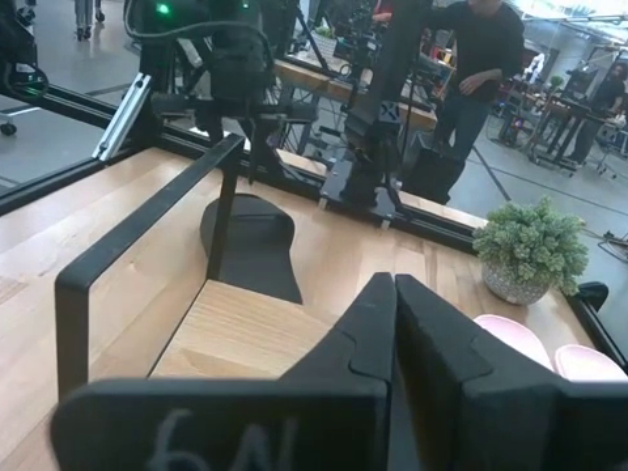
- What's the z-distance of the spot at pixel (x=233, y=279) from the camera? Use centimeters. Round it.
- The spot at pixel (x=233, y=279) sits about 43 centimeters away.
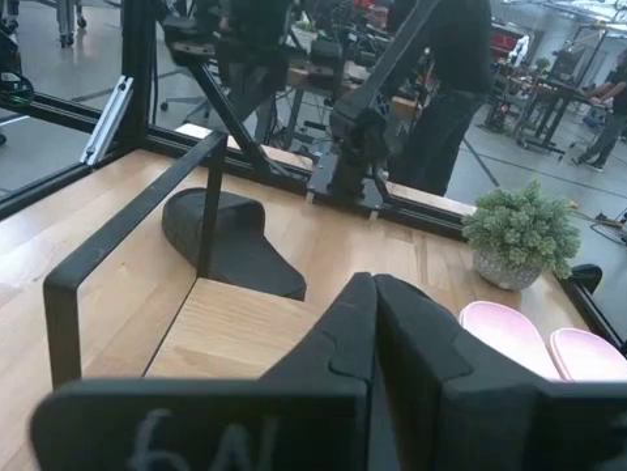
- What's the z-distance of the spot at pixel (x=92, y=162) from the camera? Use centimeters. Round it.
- The spot at pixel (x=92, y=162) sits about 62 centimeters away.
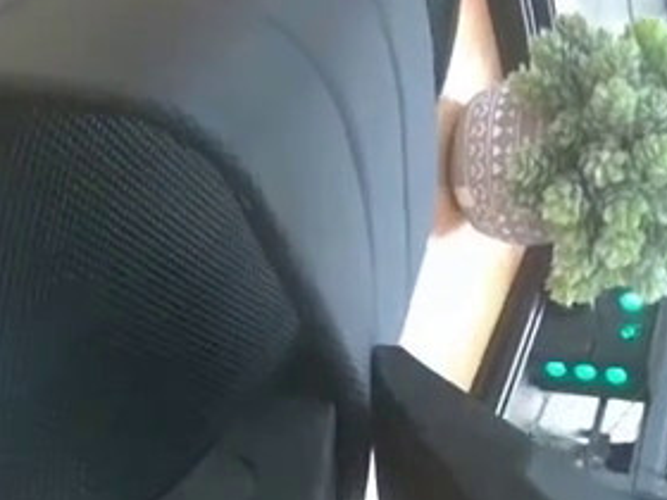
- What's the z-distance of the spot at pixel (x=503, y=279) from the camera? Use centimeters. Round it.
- The spot at pixel (x=503, y=279) sits about 53 centimeters away.
